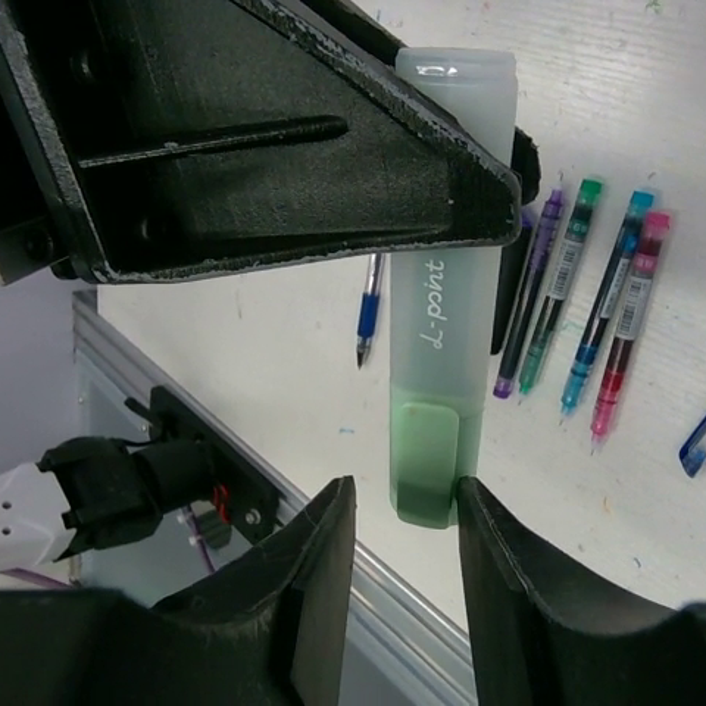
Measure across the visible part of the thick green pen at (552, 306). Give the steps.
Real span ≈ 11.6 cm
Edges: (523, 394), (594, 180)
Span in the image = √((594 - 523)² + (394 - 180)²) = 225 px
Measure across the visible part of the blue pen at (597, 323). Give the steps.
Real span ≈ 12.0 cm
Edges: (565, 415), (644, 192)
Span in the image = √((644 - 565)² + (415 - 192)²) = 237 px
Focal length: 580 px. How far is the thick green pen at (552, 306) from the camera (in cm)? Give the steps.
Depth = focal length · real span / span in the image = 580 · 11.6 / 225 = 29.9 cm
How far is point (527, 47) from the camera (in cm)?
28.2
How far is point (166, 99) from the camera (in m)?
0.10
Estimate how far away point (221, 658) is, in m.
0.05
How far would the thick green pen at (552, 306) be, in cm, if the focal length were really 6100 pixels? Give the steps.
Depth = focal length · real span / span in the image = 6100 · 11.6 / 225 = 314.5 cm
